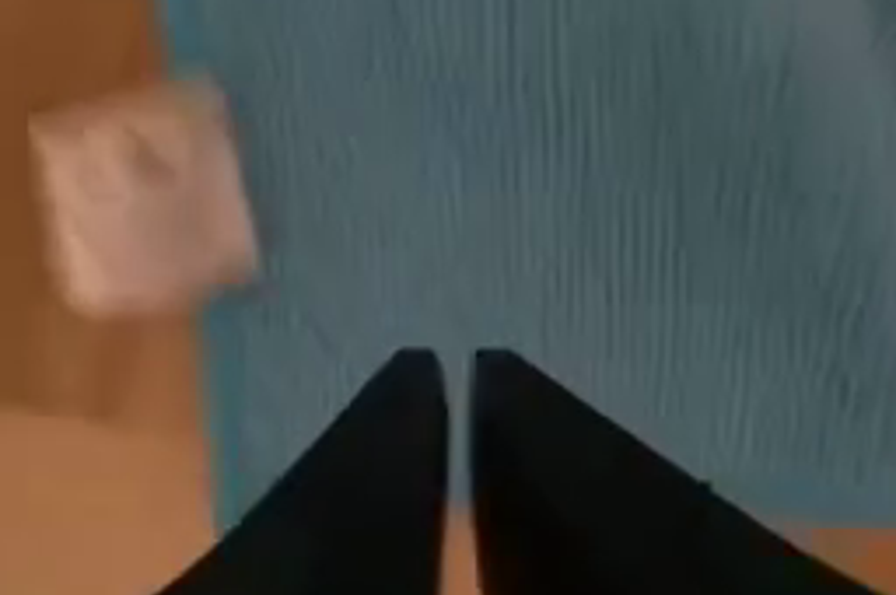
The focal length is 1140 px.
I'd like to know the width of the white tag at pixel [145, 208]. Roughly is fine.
~2 cm

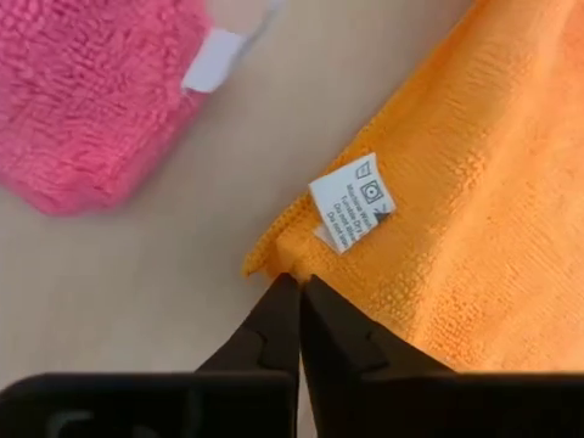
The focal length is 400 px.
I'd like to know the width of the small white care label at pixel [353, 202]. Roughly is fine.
~2 cm

